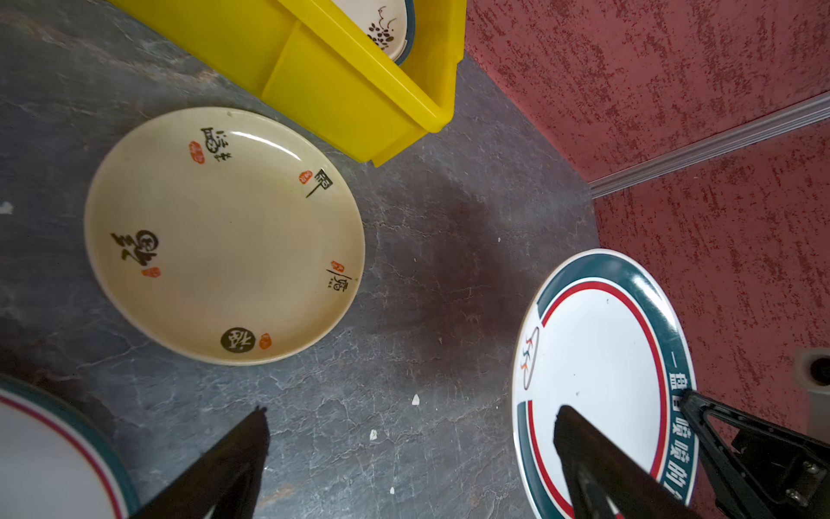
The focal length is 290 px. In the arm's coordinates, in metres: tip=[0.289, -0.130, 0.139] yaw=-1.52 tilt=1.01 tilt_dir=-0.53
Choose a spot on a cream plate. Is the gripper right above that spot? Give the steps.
Cream plate: pixel (223, 228)
Spot straight below the gripper: (274, 395)
Offset right in the picture ≈ -0.045 m
Offset up in the picture ≈ 0.093 m
Picture right, in the arm's axes = (cos(yaw), sin(yaw)) = (cos(-1.52), sin(-1.52)) = (0.051, -0.999)
Picture up, in the arm's axes = (-sin(yaw), cos(yaw)) = (0.999, 0.051)
Move = offset right × picture right + offset up × picture up = -0.045 × (0.051, -0.999) + 0.093 × (0.999, 0.051) = (0.091, 0.050) m
Target = tip + move = (0.289, -0.130) + (0.091, 0.050) = (0.380, -0.080) m
Length of the move = √(0.091² + 0.050²) = 0.104 m
Lined up (within 0.02 m)? 0.104 ≥ 0.02, so no
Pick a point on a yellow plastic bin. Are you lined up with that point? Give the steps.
Yellow plastic bin: pixel (289, 49)
Spot straight below the gripper: (274, 395)
Offset right in the picture ≈ -0.038 m (measured parallel to the ground, though from here the point appears right of the landing spot)
Offset up in the picture ≈ 0.186 m
Picture right, in the arm's axes = (cos(yaw), sin(yaw)) = (cos(-1.52), sin(-1.52)) = (0.051, -0.999)
Picture up, in the arm's axes = (-sin(yaw), cos(yaw)) = (0.999, 0.051)
Move = offset right × picture right + offset up × picture up = -0.038 × (0.051, -0.999) + 0.186 × (0.999, 0.051) = (0.184, 0.047) m
Target = tip + move = (0.289, -0.130) + (0.184, 0.047) = (0.473, -0.083) m
Length of the move = √(0.184² + 0.047²) = 0.190 m
Lined up (within 0.02 m)? 0.190 ≥ 0.02, so no
